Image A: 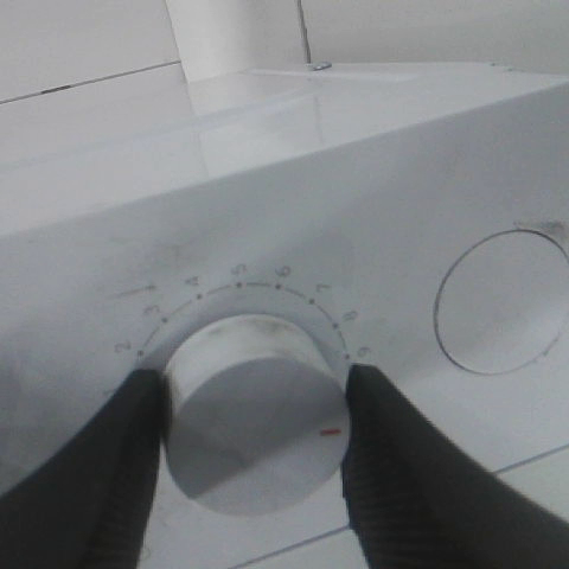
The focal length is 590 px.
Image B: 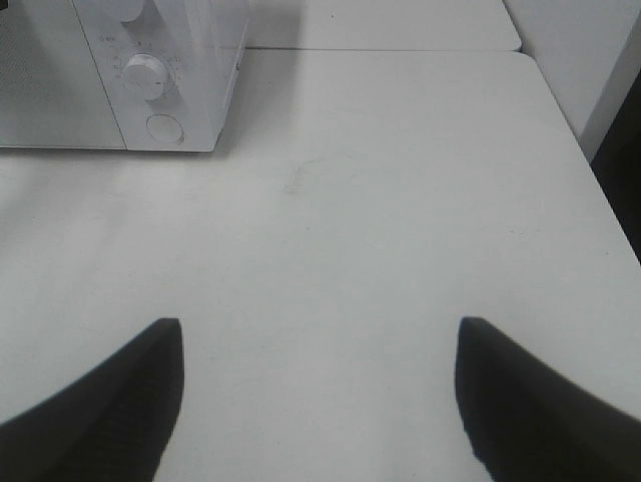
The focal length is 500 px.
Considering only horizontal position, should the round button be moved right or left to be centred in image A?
left
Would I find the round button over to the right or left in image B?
left
